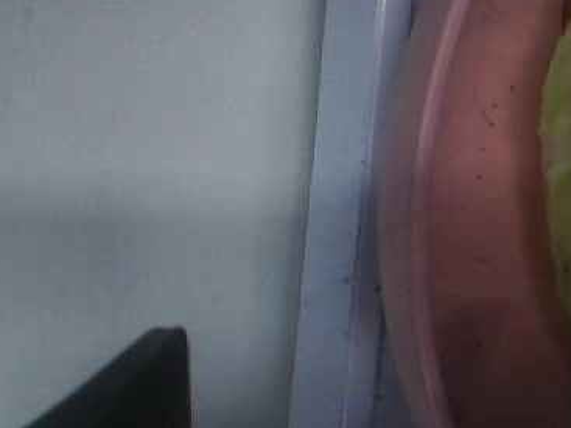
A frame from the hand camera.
The side-to-side move that centers the gripper on the pink plate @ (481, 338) is 2.4 centimeters right.
